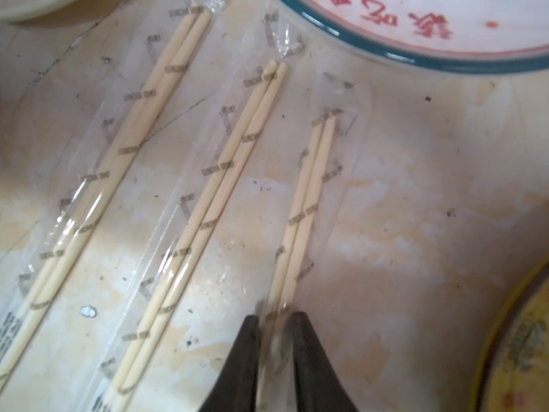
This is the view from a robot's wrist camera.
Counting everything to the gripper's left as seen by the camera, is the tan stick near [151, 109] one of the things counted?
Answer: yes
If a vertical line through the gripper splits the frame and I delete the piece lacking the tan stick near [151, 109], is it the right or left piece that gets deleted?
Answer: right
